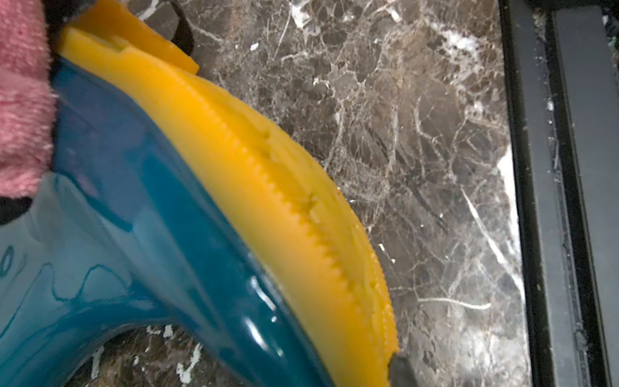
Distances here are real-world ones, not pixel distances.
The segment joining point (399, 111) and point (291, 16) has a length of 88 mm.
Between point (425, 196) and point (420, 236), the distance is 17 mm.
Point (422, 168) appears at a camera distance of 160 mm.
